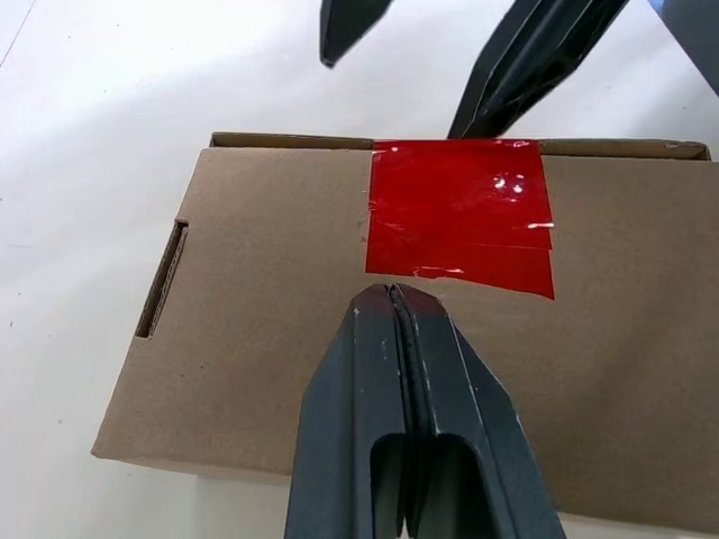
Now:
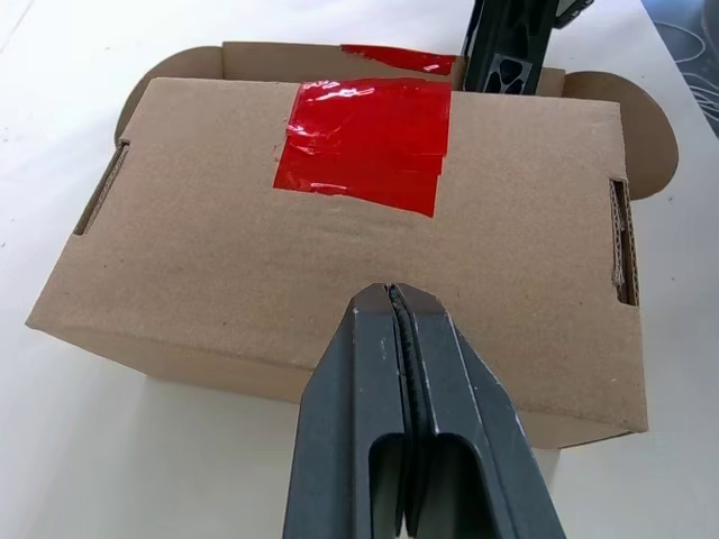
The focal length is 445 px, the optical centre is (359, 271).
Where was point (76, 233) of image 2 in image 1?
[140, 334]
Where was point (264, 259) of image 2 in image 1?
hidden
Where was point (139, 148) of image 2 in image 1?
[201, 230]
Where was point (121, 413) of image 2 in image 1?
[183, 515]
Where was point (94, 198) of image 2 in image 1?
[153, 291]
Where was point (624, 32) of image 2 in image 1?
[654, 56]
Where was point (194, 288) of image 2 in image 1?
[288, 397]
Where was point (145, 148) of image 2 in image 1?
[208, 230]
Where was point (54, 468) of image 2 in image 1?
out of view
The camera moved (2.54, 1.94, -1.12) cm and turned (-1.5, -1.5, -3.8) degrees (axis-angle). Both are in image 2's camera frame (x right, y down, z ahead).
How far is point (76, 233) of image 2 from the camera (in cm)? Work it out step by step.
Match in image 1: (140, 334)
Lens distortion: small
Without the rotation = (140, 334) rotated by (1.5, 1.5, 3.8) degrees = (152, 307)
Shift in x = 152 - 76 = 76 px
Pixels from centre = 152 - 359 = -207 px
Depth = (focal length * move right - pixels from centre * move ahead) / shift = (445 * 2.54 - (-207) * (-1.12)) / 76 = (1130.3 - 231.84) / 76 = 898.46 / 76 = 11.8 cm
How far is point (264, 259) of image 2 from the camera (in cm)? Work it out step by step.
Match in image 1: hidden, so can't triangulate
Depth by eye ≈ 10.8 cm
